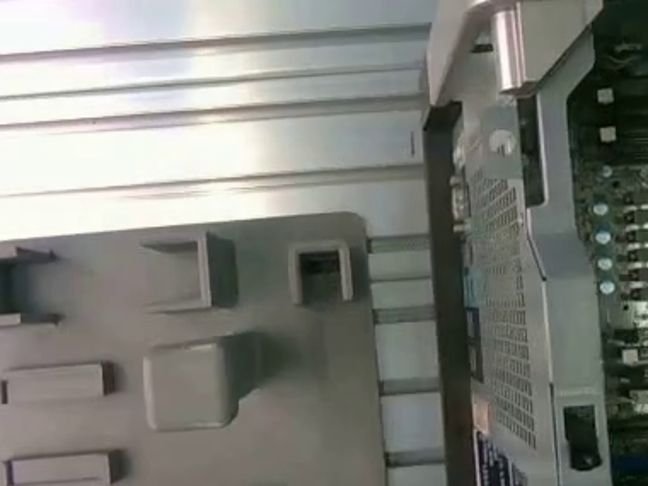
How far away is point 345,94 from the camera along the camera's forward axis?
1.257 feet

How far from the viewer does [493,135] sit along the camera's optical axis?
22.4 cm

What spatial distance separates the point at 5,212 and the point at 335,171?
0.184 metres

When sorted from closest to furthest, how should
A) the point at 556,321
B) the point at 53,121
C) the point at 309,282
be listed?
the point at 556,321, the point at 309,282, the point at 53,121

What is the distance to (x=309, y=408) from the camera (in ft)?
1.190

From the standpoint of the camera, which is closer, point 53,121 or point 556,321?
point 556,321

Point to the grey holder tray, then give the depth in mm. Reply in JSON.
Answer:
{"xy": [121, 277], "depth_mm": 373}

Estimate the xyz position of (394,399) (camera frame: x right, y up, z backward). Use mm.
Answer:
(39, -86, -367)

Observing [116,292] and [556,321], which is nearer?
[556,321]

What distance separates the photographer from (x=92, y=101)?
0.390 m

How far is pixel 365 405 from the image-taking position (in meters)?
0.362

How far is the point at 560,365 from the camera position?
0.201 metres

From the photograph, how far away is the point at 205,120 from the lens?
387 millimetres

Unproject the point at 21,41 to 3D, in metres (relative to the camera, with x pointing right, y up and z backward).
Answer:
(-0.169, 0.112, -0.395)

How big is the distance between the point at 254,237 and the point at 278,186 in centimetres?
3.2

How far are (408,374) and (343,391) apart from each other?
0.037m

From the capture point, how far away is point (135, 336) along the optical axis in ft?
1.211

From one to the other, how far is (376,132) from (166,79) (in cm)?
12.1
